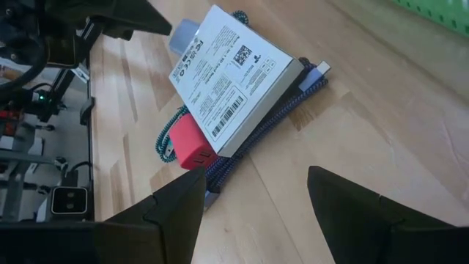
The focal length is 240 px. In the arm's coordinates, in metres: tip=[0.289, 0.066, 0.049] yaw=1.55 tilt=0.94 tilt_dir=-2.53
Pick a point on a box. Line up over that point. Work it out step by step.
Box: pixel (233, 73)
Going straight down, the gripper lands at: (314, 189)
Gap right in the picture ≈ -0.037 m
Gap up in the picture ≈ 0.083 m
Picture right, in the arm's axes = (cos(yaw), sin(yaw)) = (cos(1.55), sin(1.55)) = (0.021, 1.000)
Picture up, in the arm's axes = (-sin(yaw), cos(yaw)) = (-1.000, 0.021)
Move = gap right * picture right + gap up * picture up = -0.037 * (0.021, 1.000) + 0.083 * (-1.000, 0.021) = (-0.084, -0.035) m
Goal = tip + move = (0.289, 0.066) + (-0.084, -0.035) = (0.205, 0.031) m
Length of the move = sqrt((-0.084)^2 + (-0.035)^2) = 0.091 m
Lined up before moving (within 0.02 m)? 0.091 >= 0.02, so no
